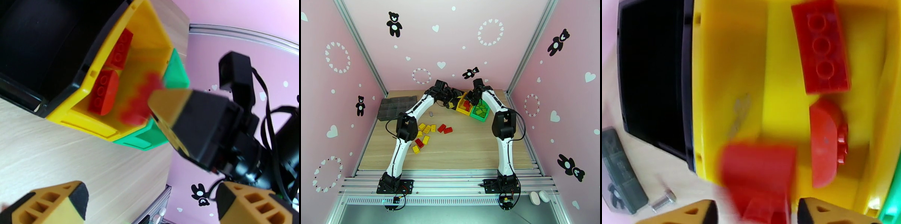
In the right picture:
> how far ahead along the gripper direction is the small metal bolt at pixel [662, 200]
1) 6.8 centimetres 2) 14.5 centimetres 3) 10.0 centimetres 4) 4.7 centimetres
2
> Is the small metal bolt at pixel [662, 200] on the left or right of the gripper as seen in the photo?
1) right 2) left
2
